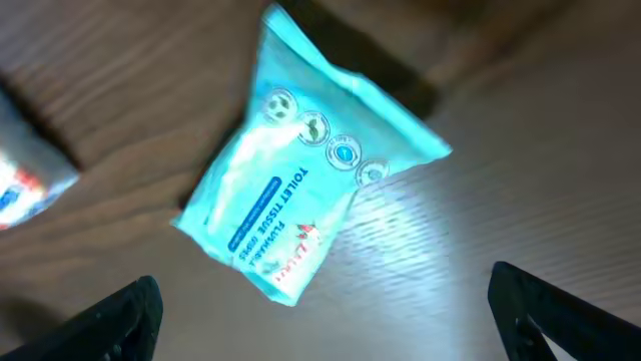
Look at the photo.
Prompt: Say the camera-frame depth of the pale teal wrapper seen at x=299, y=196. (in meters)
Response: Approx. 0.145 m.

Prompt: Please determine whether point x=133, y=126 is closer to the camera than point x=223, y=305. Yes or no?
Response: Yes.

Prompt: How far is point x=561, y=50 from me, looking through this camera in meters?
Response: Approx. 0.131 m.

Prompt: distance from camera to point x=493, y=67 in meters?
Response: Approx. 0.137 m.

